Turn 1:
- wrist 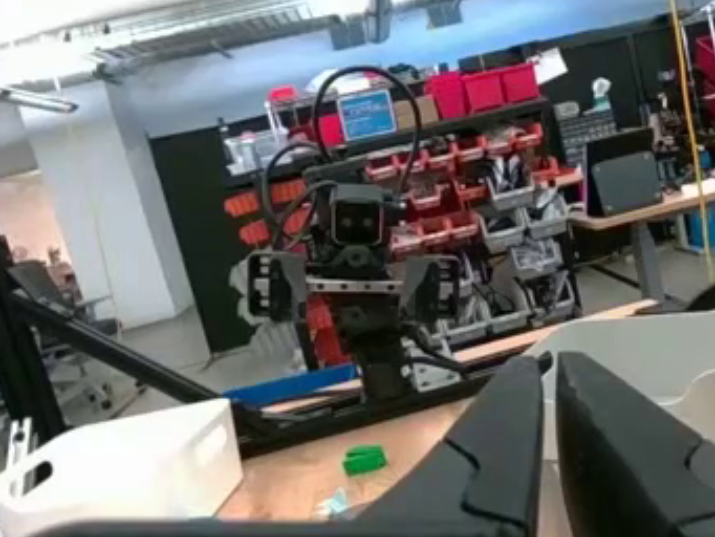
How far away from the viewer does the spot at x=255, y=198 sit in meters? Looks like 2.88 m.
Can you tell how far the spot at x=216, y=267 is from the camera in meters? Approximately 4.79 m.
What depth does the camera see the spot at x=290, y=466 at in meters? 0.72 m from the camera.
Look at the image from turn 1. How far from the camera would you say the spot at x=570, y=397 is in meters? It's 0.09 m away.
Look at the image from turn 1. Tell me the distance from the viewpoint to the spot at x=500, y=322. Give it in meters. Around 2.34 m.
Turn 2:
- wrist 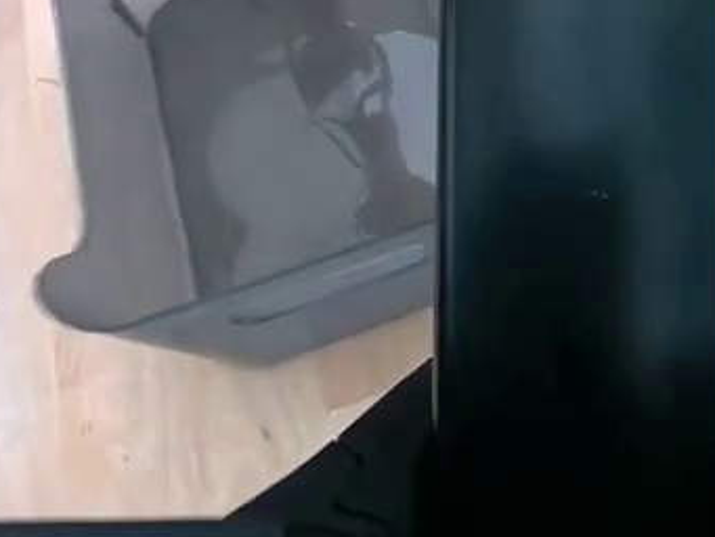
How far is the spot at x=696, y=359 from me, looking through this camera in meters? 0.06 m or so.
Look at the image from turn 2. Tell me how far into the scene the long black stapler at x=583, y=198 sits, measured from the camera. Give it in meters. The long black stapler at x=583, y=198 sits about 0.07 m away.
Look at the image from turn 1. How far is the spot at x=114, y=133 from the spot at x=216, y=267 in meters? It's about 1.39 m.
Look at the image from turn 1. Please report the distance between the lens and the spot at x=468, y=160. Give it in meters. 2.34 m from the camera.
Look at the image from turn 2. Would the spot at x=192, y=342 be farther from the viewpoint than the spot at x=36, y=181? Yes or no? no
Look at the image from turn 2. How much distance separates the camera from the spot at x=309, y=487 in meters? Roughly 0.07 m from the viewpoint.
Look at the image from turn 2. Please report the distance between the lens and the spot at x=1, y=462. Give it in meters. About 0.26 m from the camera.
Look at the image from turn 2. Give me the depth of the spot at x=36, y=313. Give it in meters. The camera is 0.28 m from the spot at x=36, y=313.
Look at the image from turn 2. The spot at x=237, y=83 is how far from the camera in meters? Roughly 0.29 m.
